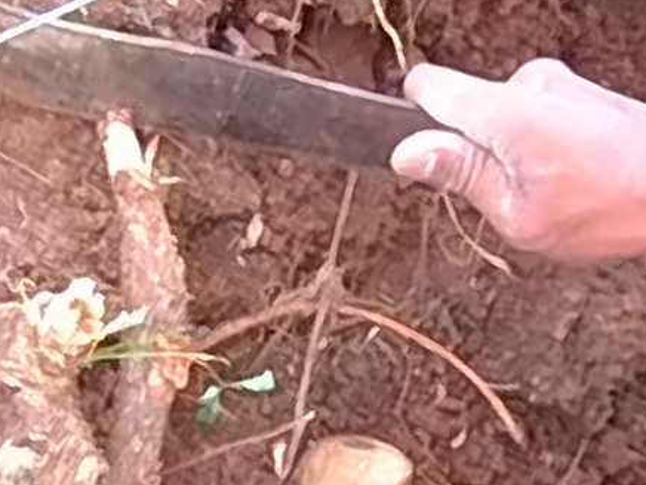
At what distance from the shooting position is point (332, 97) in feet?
1.386

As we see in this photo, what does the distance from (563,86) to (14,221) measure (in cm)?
21.3

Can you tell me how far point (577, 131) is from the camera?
0.421 meters

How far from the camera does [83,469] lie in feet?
1.201

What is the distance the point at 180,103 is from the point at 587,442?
296mm

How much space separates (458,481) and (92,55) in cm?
28.7

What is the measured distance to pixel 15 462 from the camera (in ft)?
1.144

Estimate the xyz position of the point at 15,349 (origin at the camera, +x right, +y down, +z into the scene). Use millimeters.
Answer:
(-99, 35, 350)

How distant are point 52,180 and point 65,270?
4.0cm

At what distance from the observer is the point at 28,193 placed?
1.305 feet

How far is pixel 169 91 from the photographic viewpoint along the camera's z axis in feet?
1.327

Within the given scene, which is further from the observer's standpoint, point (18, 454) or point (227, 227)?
point (227, 227)

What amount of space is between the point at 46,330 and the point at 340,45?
215 millimetres

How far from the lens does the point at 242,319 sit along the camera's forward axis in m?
0.466

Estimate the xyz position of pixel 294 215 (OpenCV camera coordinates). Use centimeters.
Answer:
(-1.3, -1.2, 48.9)

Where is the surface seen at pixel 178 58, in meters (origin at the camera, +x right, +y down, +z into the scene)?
(-0.053, -0.067, 0.396)

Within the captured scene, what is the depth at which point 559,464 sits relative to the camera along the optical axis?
57.8 cm

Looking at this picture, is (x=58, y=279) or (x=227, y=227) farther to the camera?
(x=227, y=227)

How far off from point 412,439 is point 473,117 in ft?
0.644

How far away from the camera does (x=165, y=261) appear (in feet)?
1.306
